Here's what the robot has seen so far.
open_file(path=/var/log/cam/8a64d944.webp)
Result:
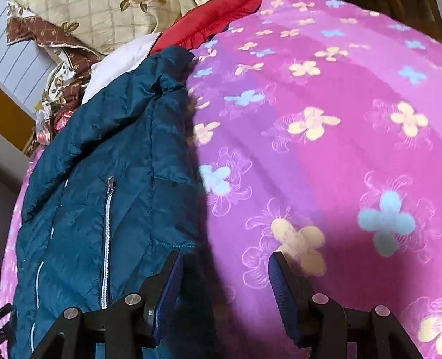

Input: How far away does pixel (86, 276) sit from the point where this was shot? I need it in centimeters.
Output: 16.8 centimeters.
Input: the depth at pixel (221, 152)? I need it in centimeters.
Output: 20.6 centimeters.
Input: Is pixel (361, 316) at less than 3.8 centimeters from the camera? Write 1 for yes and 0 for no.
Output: 0
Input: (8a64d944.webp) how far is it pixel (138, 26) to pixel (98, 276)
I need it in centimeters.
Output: 102.5 centimeters.
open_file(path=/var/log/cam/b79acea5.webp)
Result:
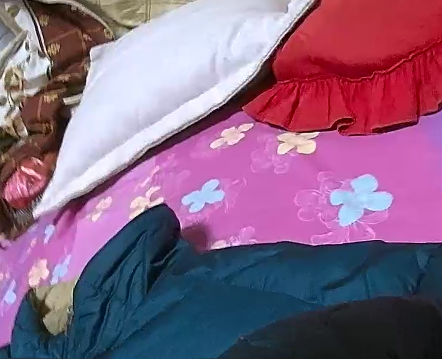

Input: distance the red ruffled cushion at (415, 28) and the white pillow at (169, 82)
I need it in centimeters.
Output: 25.7 centimeters.
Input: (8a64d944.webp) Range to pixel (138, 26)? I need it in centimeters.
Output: 75.7 centimeters.
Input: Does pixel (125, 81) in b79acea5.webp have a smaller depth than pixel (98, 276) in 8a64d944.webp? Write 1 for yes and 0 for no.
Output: 0
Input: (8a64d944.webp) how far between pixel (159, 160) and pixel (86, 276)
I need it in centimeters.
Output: 13.7 centimeters.
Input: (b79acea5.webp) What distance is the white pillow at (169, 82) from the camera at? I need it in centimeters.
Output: 40.1 centimeters.
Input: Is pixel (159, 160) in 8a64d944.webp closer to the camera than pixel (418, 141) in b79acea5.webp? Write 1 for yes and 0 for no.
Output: 1
